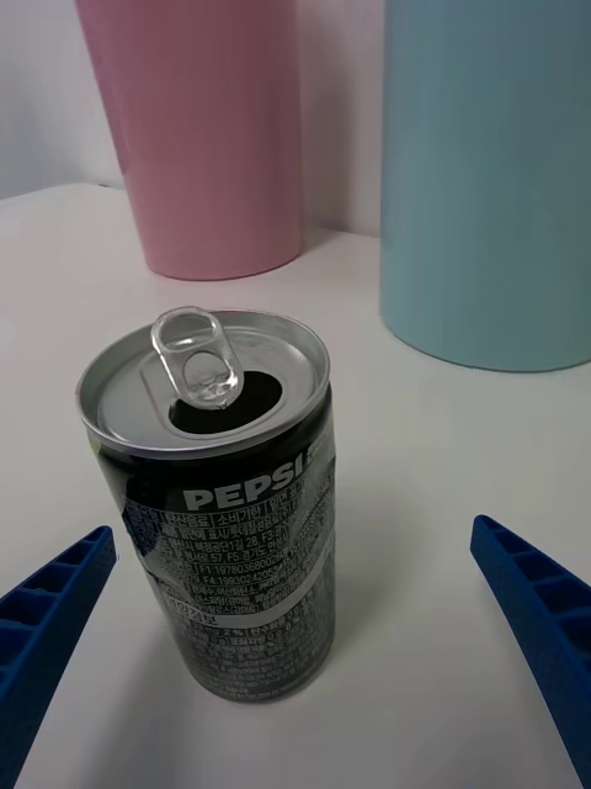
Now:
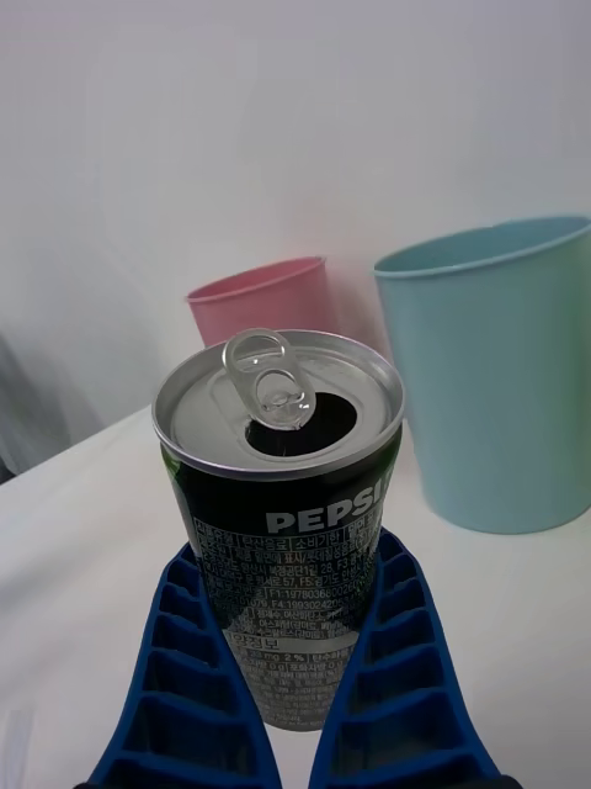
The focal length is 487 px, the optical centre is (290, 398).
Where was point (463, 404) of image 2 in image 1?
[494, 125]
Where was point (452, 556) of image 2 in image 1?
[411, 383]
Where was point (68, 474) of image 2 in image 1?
out of view
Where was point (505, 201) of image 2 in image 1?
out of view
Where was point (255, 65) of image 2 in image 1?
out of view
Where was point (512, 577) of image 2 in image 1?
[497, 416]
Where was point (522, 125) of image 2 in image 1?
out of view
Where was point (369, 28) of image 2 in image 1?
out of view
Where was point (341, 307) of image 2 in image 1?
[305, 40]
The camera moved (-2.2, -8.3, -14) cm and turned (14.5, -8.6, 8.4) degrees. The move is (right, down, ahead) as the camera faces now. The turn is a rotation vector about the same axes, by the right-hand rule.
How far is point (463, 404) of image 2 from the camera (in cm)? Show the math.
In image 1: (494, 125)
Lens distortion: small
Corrected for the turn = (494, 125) rotated by (-14.5, 8.6, -8.4) degrees = (525, 227)
Shift in y = 227 − 404 = -177 px
Pixels from centre = 227 − 398 = -171 px
Depth = (focal length × move down − pixels from centre × move ahead) / shift = (487 × (-8.3) − (-171) × (-14)) / (-177) = (-4042.1 − 2394) / (-177) = -6436.1 / (-177) = 36.4 cm
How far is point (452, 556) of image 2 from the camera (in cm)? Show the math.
In image 1: (411, 383)
Lens distortion: small
Corrected for the turn = (411, 383) rotated by (-14.5, 8.6, -8.4) degrees = (501, 486)
Shift in y = 486 − 556 = -70 px
Pixels from centre = 486 − 398 = 88 px
Depth = (focal length × move down − pixels from centre × move ahead) / shift = (487 × (-8.3) − 88 × (-14)) / (-70) = (-4042.1 − (-1232)) / (-70) = -2810.1 / (-70) = 40.1 cm
